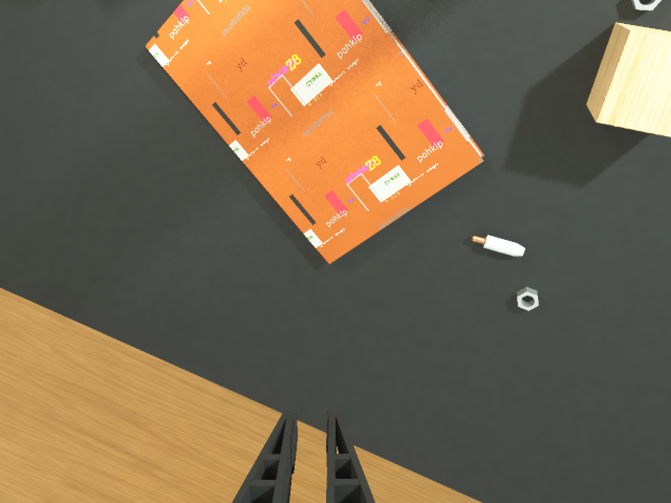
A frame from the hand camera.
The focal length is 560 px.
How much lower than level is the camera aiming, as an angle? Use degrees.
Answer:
59
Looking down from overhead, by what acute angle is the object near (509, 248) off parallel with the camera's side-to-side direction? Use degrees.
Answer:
10
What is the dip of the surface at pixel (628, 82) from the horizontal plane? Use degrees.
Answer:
0
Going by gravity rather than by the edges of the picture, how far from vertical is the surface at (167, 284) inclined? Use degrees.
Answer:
90
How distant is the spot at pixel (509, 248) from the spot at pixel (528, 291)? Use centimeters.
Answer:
4
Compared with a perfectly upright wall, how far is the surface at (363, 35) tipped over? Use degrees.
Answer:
90
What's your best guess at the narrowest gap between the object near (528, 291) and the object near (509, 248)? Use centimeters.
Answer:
3
